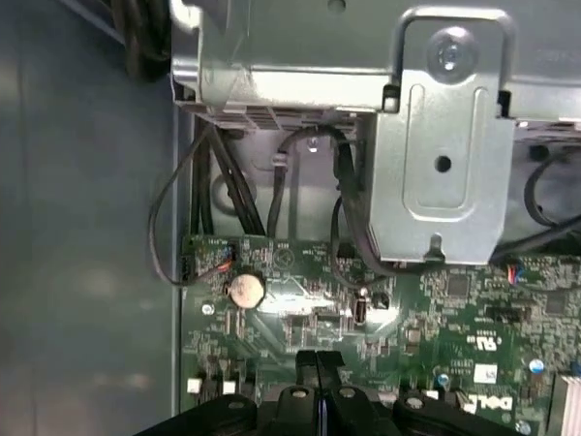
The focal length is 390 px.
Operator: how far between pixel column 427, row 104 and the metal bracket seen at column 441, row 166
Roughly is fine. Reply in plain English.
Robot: roughly 2 centimetres
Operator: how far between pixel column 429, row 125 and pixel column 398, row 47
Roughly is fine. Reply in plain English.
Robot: roughly 3 centimetres
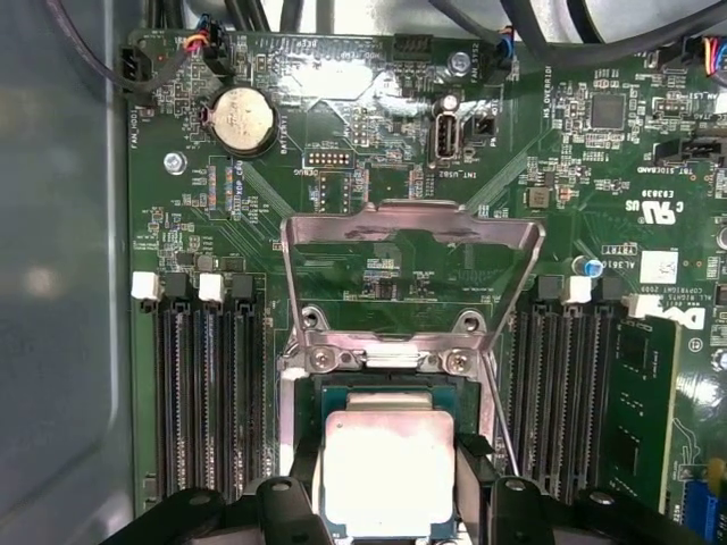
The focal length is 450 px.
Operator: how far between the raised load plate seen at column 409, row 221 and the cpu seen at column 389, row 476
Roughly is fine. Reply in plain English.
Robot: roughly 9 centimetres
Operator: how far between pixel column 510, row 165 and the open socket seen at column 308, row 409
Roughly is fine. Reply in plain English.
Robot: roughly 11 centimetres
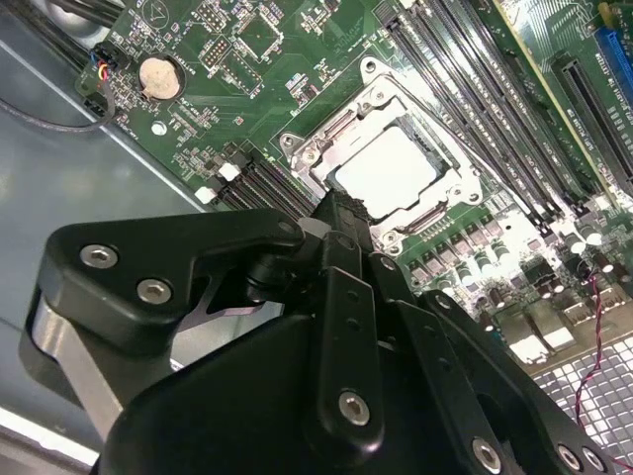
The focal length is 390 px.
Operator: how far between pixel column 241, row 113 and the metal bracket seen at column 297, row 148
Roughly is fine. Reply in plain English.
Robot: roughly 3 centimetres
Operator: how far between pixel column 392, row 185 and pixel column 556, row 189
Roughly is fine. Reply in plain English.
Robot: roughly 9 centimetres
